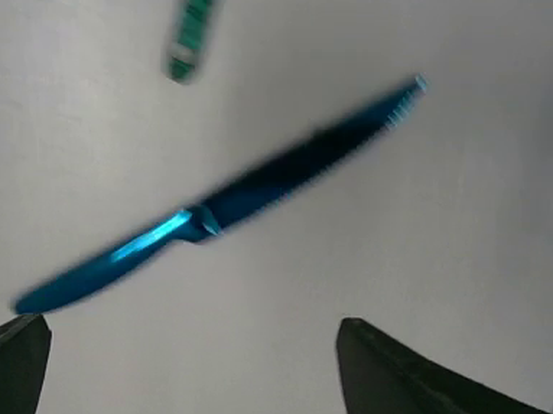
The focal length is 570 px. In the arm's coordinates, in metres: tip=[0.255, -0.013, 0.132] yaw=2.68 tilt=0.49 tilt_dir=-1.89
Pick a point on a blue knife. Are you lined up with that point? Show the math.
Blue knife: at (199, 221)
Spot straight below the gripper: (220, 203)
Error right in the image: about -0.010 m
Error up in the image: about -0.008 m
Image right, in the arm's axes = (cos(yaw), sin(yaw)) = (cos(2.68), sin(2.68)) = (-0.895, 0.445)
Image up, in the arm's axes = (-sin(yaw), cos(yaw)) = (-0.445, -0.895)
Move = error right * image right + error up * image up = -0.010 * (-0.895, 0.445) + (-0.008) * (-0.445, -0.895) = (0.013, 0.003) m
Goal = tip + move = (0.255, -0.013) + (0.013, 0.003) = (0.268, -0.010) m
Distance to move = sqrt(0.013^2 + 0.003^2) = 0.013 m
Lined up (within 0.02 m)? 0.013 < 0.02, so yes
